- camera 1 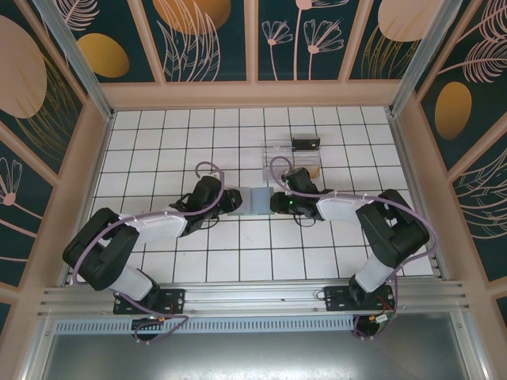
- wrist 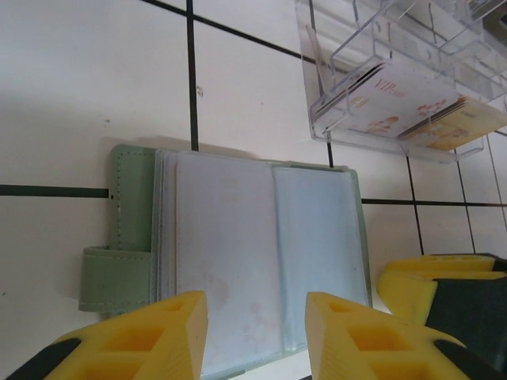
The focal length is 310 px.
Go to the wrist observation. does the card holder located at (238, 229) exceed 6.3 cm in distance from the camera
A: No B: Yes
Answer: B
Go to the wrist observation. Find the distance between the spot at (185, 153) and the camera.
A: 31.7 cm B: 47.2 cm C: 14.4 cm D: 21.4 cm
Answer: C
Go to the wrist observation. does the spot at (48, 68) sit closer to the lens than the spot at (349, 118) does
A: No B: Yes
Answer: B
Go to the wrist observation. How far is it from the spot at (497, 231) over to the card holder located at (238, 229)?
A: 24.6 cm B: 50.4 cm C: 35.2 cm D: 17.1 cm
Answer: C
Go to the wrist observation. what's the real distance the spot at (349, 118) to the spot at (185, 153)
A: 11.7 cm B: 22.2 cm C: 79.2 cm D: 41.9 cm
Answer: A
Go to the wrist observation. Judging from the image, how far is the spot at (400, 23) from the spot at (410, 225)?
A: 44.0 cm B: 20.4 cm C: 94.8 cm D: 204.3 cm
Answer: B
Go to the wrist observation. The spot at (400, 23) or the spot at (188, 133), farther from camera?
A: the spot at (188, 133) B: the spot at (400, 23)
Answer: B
